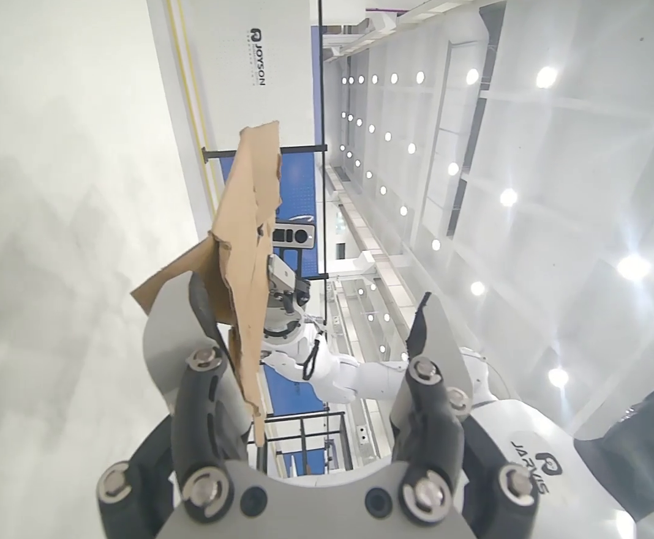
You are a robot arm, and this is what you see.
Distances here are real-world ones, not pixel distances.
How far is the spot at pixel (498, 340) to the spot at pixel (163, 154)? 18.3 feet
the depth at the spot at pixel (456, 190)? 18.7 feet
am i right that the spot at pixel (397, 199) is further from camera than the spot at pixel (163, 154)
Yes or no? yes
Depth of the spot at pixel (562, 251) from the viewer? 12.9 feet
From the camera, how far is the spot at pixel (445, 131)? 18.8 feet
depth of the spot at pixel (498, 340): 15.9 feet
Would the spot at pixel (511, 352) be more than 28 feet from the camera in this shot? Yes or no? no
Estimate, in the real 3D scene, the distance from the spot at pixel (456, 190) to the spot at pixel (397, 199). 6.0 feet
